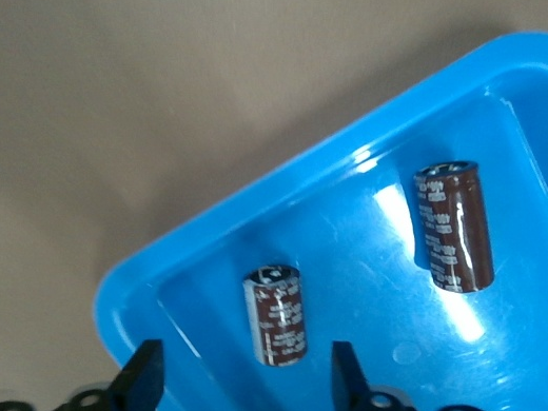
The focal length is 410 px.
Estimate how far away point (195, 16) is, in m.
0.198
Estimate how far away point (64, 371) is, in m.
0.250
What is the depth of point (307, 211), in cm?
21.8
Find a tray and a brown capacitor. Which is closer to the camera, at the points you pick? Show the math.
Tray: pixel (515, 348), depth: about 23.7 cm
Brown capacitor: pixel (448, 187), depth: about 18.8 cm
Comparison: 18.8 < 23.7
Answer: brown capacitor
